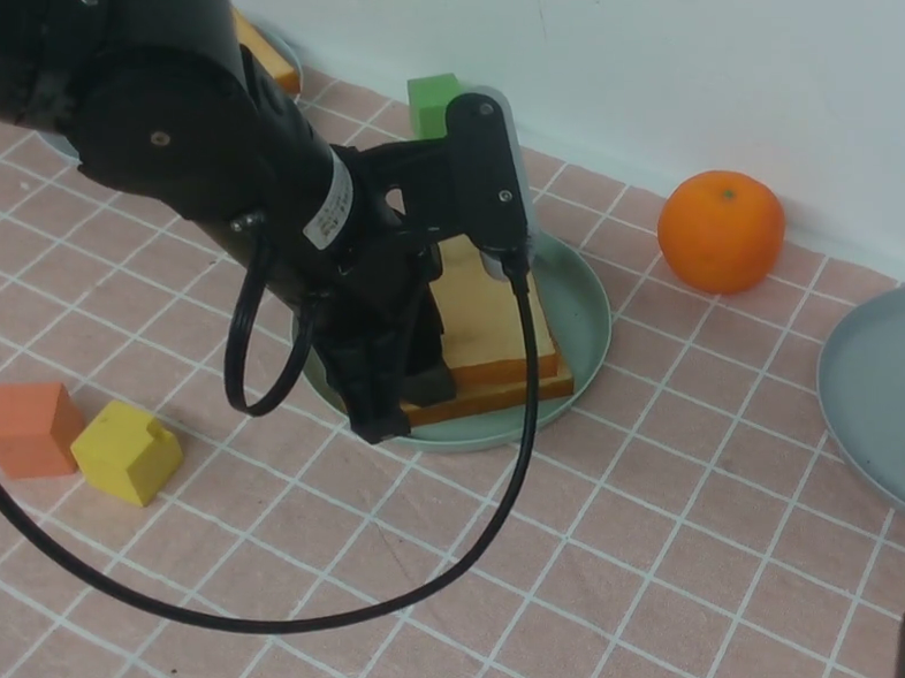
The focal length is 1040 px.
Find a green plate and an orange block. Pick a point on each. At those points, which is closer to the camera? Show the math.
Green plate: at (570, 288), depth ≈ 65.7 cm
Orange block: at (32, 420), depth ≈ 54.3 cm
Compare the depths: 54.3 < 65.7
Closer: orange block
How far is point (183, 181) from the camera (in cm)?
33.9
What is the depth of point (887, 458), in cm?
58.5
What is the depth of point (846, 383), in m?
0.62
